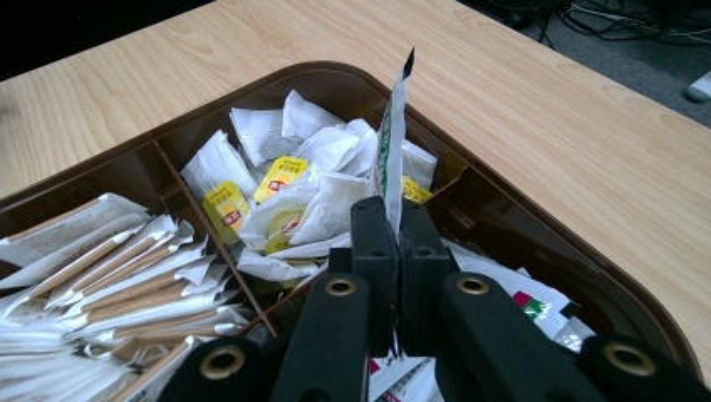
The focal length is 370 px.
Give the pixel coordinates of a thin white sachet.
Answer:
(391, 133)

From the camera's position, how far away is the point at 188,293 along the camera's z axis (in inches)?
6.62

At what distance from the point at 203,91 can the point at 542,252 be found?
29.1 centimetres

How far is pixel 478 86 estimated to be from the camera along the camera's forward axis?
313 millimetres

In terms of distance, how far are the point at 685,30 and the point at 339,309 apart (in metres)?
1.95

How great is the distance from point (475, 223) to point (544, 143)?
116 mm

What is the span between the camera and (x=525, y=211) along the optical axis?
172mm

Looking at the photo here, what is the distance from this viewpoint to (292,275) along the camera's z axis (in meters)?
0.17

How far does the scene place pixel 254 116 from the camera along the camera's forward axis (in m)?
0.23

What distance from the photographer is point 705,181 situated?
0.25 meters

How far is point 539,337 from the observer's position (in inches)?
2.19

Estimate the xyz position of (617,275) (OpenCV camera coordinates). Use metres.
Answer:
(0.110, 0.031, 0.151)

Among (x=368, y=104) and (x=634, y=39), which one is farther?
(x=634, y=39)

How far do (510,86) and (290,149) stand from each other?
0.674ft

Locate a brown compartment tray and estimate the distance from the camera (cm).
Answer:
[535, 243], 17.7 cm

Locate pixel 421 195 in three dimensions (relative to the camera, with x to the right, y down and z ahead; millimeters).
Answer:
(40, -3, 216)

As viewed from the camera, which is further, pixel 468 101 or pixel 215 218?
pixel 468 101

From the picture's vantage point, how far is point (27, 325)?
6.48 inches

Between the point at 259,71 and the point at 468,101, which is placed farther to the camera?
the point at 259,71
